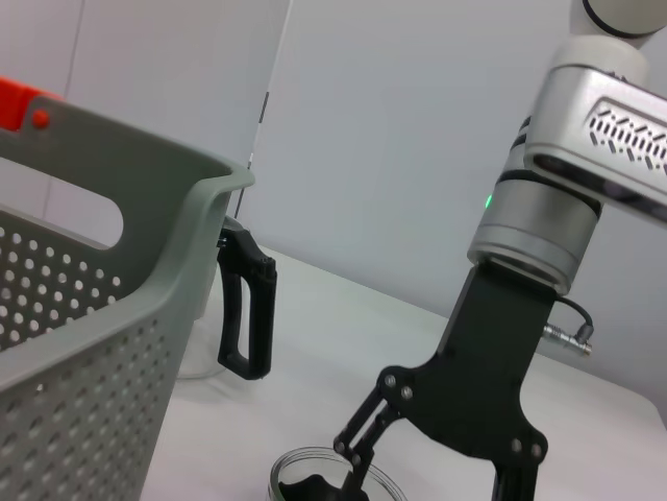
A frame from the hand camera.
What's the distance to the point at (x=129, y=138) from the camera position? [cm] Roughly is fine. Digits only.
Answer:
30
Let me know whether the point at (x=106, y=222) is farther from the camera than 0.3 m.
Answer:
Yes
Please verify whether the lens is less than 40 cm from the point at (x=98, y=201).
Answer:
No
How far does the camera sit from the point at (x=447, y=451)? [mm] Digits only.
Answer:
500
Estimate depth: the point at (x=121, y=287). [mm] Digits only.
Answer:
312
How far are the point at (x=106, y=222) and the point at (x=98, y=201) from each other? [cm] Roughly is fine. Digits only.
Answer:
3
